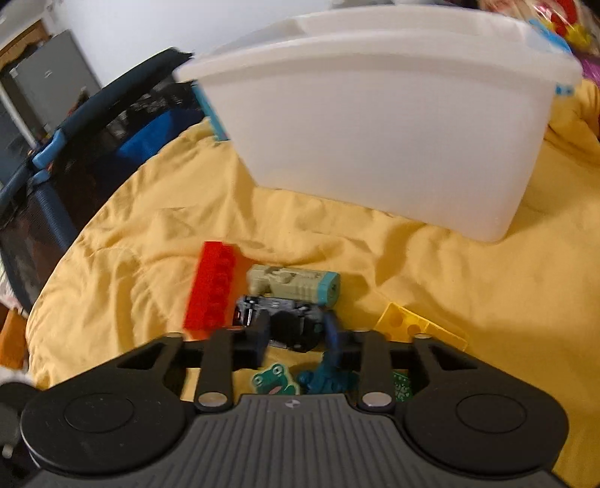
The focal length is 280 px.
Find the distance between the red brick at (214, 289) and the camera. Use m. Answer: Roughly 0.188 m.
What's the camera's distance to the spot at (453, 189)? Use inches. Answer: Roughly 6.0 in.
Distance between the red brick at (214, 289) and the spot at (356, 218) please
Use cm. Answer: Roughly 11.8 cm.
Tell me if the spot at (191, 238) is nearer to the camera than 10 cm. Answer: Nope.
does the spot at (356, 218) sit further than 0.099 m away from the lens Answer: Yep.
